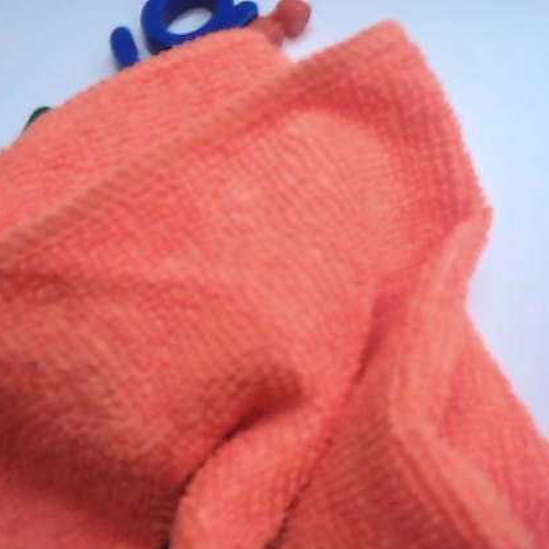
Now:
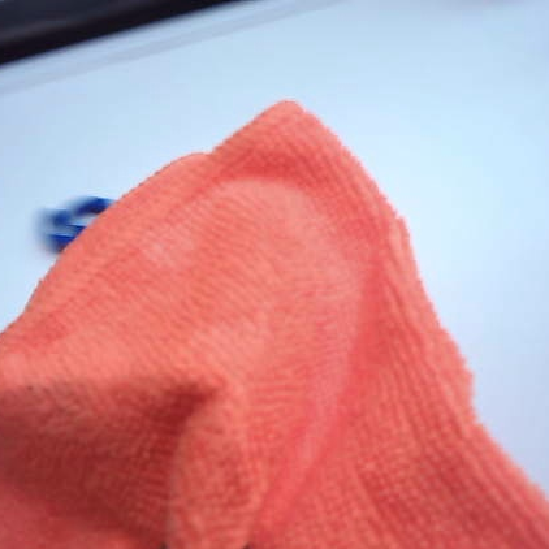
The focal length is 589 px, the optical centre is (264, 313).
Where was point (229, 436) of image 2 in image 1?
moved
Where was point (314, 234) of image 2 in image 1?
moved
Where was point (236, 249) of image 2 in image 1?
moved
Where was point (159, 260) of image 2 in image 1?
moved
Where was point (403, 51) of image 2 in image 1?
out of view
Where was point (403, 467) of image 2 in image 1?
moved
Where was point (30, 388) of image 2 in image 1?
moved
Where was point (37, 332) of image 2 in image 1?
moved
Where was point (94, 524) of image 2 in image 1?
moved
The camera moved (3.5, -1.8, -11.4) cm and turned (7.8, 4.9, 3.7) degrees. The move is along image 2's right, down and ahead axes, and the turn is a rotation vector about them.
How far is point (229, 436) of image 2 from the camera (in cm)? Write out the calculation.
Same point in image 1: it moved, so can't triangulate
Depth ≈ 9.2 cm
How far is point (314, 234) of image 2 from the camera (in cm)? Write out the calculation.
Same point in image 1: it moved, so can't triangulate
Depth ≈ 11.4 cm
